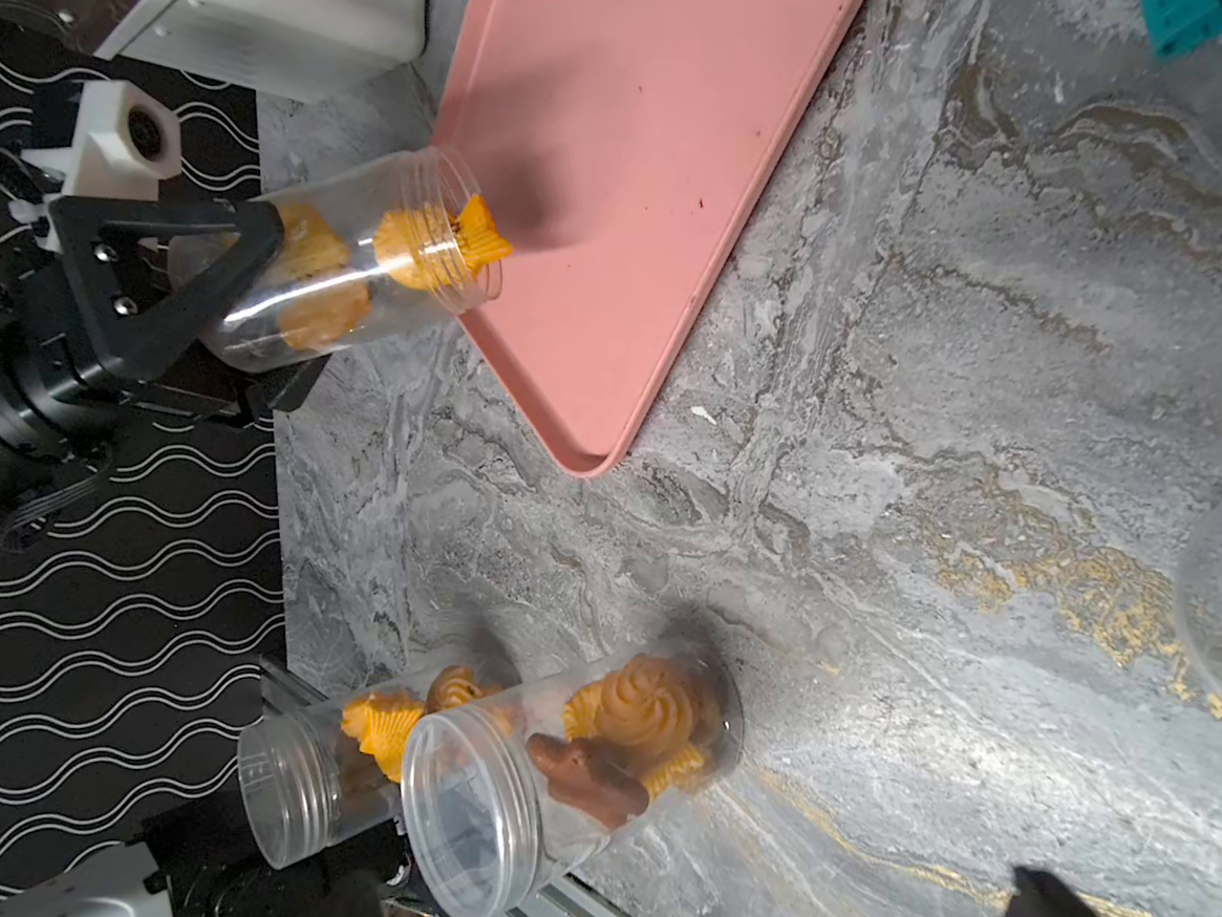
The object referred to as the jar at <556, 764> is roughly 136 millimetres long.
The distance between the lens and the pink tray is 295 millimetres.
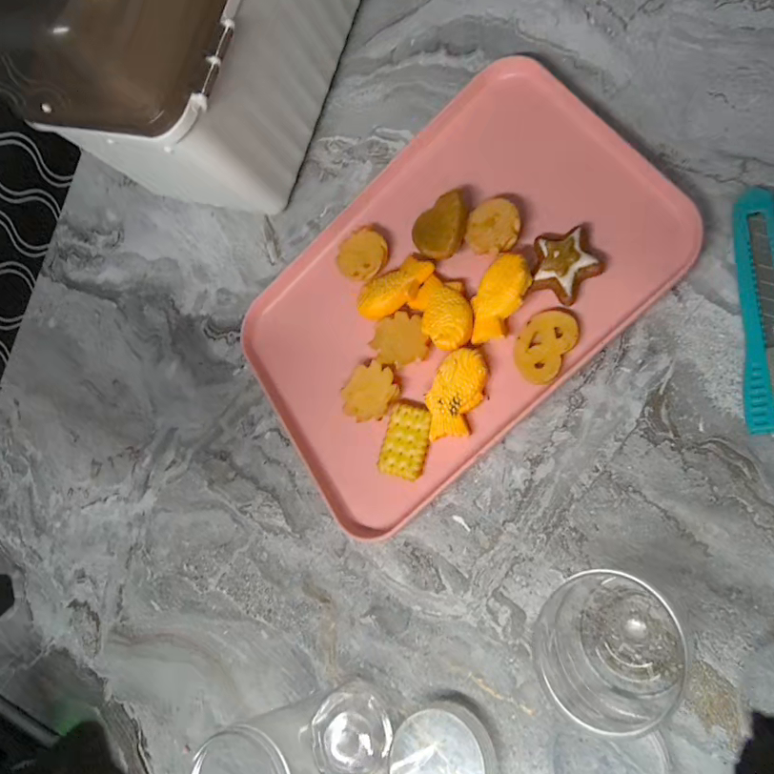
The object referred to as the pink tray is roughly 310 millimetres long.
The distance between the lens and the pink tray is 473 millimetres.
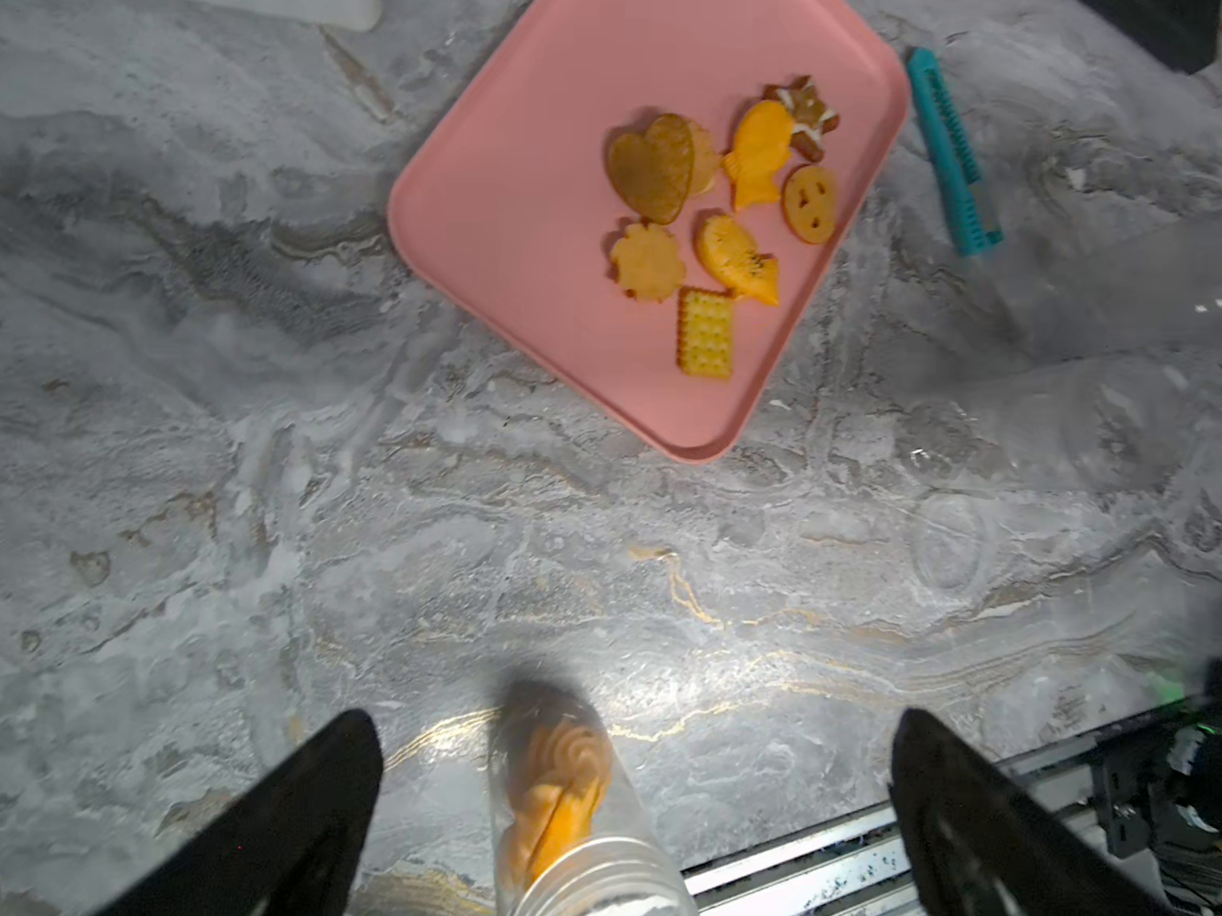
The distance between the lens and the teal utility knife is 379 millimetres.
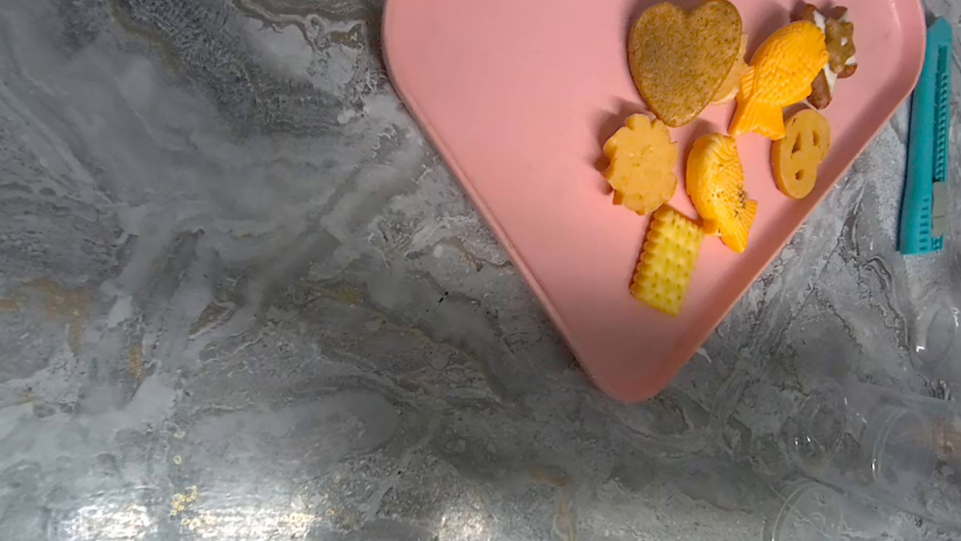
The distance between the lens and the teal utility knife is 350 millimetres.
